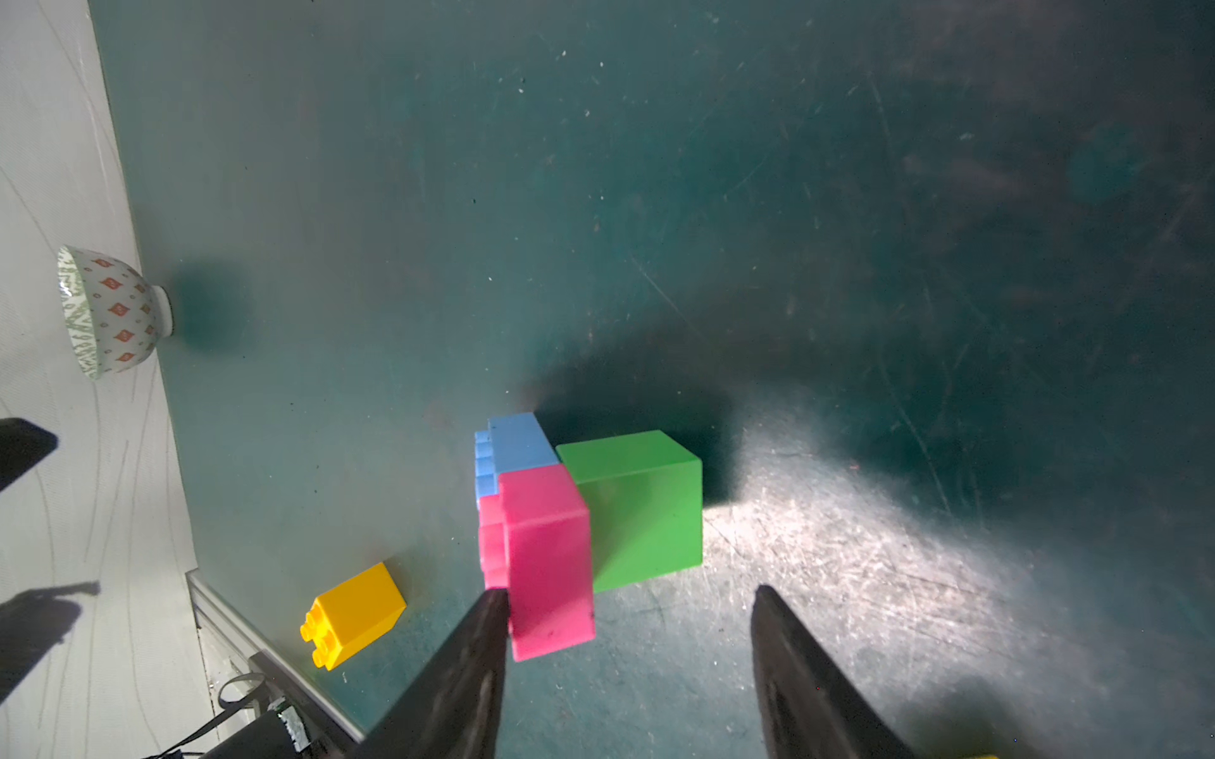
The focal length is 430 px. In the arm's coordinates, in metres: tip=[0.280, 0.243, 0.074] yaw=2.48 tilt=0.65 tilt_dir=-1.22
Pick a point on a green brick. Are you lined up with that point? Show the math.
Green brick: at (635, 475)
Where the gripper would land, going straight down: (691, 536)
Gap right in the picture: about -0.012 m
Gap up in the picture: about 0.020 m
Picture right, in the arm's axes = (cos(yaw), sin(yaw)) = (cos(2.48), sin(2.48)) = (-0.789, 0.614)
Picture up, in the arm's axes = (-sin(yaw), cos(yaw)) = (-0.614, -0.789)
Move = gap right * picture right + gap up * picture up = -0.012 * (-0.789, 0.614) + 0.020 * (-0.614, -0.789) = (-0.003, -0.023) m
Target = tip + move = (0.280, 0.243) + (-0.003, -0.023) = (0.277, 0.220) m
Length of the move = sqrt((-0.003)^2 + (-0.023)^2) = 0.023 m
Lined up (within 0.02 m)? 0.023 >= 0.02, so no
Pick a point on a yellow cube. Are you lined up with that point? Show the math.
Yellow cube: at (356, 612)
Where the gripper would land, going straight down: (691, 536)
Gap right in the picture: about -0.211 m
Gap up in the picture: about -0.106 m
Picture right, in the arm's axes = (cos(yaw), sin(yaw)) = (cos(2.48), sin(2.48)) = (-0.789, 0.614)
Picture up, in the arm's axes = (-sin(yaw), cos(yaw)) = (-0.614, -0.789)
Move = gap right * picture right + gap up * picture up = -0.211 * (-0.789, 0.614) + (-0.106) * (-0.614, -0.789) = (0.232, -0.046) m
Target = tip + move = (0.280, 0.243) + (0.232, -0.046) = (0.512, 0.197) m
Length of the move = sqrt(0.232^2 + (-0.046)^2) = 0.237 m
Lined up (within 0.02 m)? 0.237 >= 0.02, so no
